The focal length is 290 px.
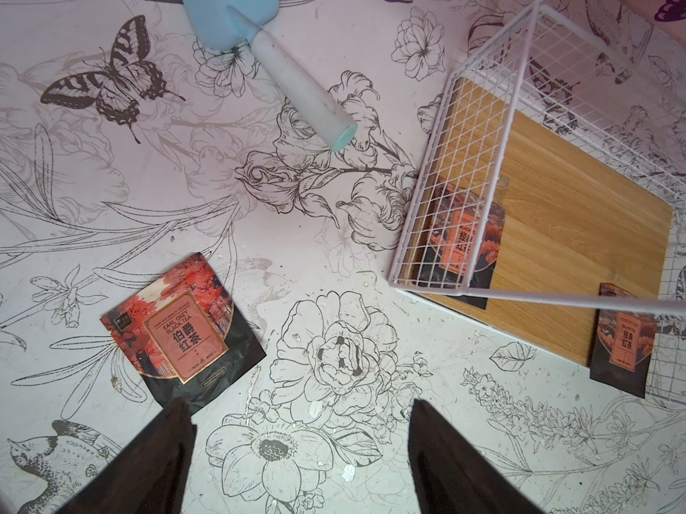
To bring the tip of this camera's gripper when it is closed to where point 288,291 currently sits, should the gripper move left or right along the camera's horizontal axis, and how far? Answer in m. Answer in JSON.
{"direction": "left", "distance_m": 0.031}

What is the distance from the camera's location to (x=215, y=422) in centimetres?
20.0

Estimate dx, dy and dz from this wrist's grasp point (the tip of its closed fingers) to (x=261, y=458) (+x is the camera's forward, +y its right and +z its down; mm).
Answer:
(117, -48, 93)

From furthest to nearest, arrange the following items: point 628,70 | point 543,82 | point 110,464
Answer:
point 628,70
point 543,82
point 110,464

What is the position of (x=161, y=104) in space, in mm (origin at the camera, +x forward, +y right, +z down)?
(193, -134, -105)

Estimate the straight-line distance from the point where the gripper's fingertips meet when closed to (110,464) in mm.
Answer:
53

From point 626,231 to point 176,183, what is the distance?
0.433m

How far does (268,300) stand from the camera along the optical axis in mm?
217

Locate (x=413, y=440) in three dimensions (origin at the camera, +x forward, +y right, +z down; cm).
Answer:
(9.9, 2.2, 5.6)

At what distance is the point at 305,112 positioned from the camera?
0.691 ft

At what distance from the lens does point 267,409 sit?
21.4 centimetres

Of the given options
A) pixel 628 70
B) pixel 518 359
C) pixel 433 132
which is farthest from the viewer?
pixel 628 70

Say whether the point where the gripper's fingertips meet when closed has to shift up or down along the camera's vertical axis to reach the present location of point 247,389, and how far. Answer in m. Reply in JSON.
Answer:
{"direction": "down", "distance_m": 0.045}

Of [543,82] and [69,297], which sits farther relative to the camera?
[543,82]

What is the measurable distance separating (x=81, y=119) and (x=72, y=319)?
0.129 meters

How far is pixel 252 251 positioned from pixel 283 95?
121mm

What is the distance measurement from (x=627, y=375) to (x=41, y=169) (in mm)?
523

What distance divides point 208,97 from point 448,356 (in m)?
0.285

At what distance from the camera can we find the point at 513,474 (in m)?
0.295

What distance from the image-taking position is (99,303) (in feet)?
0.576

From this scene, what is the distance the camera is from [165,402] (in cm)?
18.7

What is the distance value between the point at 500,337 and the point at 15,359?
0.381m

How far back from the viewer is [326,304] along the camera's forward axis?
0.234 metres

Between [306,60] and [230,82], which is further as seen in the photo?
[306,60]

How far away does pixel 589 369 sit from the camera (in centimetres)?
31.7

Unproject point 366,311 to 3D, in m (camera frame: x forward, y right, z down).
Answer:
(0.247, 0.017, 0.042)

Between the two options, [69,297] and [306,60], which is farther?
[306,60]
